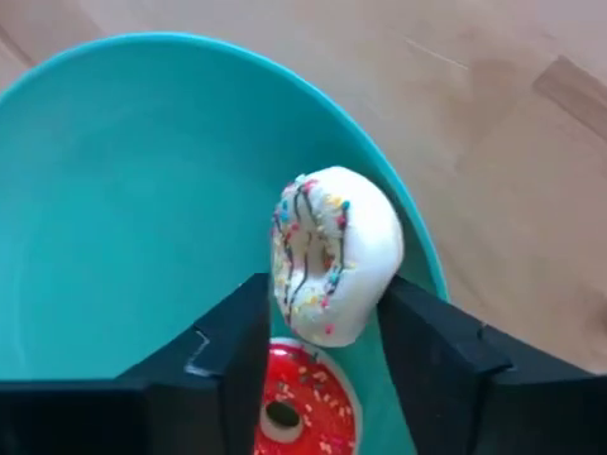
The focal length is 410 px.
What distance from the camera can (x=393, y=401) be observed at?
0.415 ft

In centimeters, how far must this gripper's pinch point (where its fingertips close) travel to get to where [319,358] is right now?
2.7

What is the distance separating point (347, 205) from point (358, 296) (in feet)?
0.066

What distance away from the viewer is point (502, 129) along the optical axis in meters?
0.126

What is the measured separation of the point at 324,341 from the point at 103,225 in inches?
4.26

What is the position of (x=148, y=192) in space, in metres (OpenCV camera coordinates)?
(-0.059, -0.013, 0.155)

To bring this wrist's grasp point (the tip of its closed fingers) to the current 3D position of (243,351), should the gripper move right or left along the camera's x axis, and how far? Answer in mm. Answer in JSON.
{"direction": "left", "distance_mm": 18}

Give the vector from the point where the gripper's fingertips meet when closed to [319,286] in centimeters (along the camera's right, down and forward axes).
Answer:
(-0.4, -0.4, -1.4)

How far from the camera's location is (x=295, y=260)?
0.332 ft

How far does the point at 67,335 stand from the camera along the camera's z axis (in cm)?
16.6

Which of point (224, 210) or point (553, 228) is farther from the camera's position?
point (224, 210)

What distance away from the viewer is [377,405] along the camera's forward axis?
0.129 metres

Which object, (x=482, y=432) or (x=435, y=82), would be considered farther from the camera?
(x=435, y=82)

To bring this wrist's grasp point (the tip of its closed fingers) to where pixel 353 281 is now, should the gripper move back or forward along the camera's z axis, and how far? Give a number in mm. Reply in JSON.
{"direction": "back", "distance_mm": 19}

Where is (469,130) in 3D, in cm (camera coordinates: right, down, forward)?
(5.1, -3.0, 12.8)

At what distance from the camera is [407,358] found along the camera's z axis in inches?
3.41

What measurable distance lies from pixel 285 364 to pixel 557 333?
3.24 inches

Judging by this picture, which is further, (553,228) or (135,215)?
(135,215)

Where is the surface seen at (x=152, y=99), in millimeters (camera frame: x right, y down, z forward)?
(-55, -47, 148)

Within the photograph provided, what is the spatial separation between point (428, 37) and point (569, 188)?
0.206ft

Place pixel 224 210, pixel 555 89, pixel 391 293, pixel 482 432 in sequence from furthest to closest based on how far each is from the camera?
1. pixel 224 210
2. pixel 555 89
3. pixel 391 293
4. pixel 482 432

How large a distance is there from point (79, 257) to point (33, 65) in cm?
8.4

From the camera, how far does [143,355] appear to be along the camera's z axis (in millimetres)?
159

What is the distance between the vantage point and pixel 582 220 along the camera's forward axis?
0.122 meters

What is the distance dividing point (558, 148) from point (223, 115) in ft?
0.343

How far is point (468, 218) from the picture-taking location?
0.130 metres

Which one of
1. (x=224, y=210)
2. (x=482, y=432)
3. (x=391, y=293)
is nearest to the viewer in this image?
(x=482, y=432)
